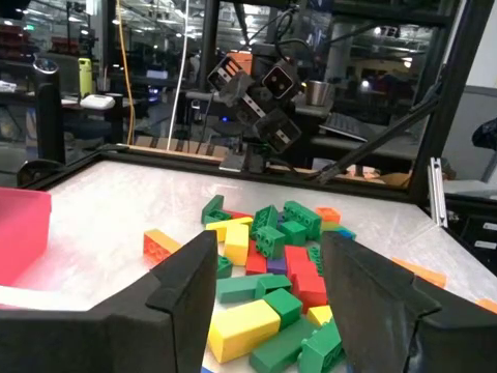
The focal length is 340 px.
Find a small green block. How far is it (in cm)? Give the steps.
Location: (283, 302)
Edges: (276, 290), (294, 321)
Size in the image = √((294 - 276)² + (321 - 290)²) = 36 px
Actual size ≈ 3.3 cm
Distance from the camera = focal length · actual size / size in the image = 340 · 3.3 / 36 = 31.2 cm
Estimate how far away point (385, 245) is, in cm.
50.0
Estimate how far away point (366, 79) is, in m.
3.12
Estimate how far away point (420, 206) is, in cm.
72.0
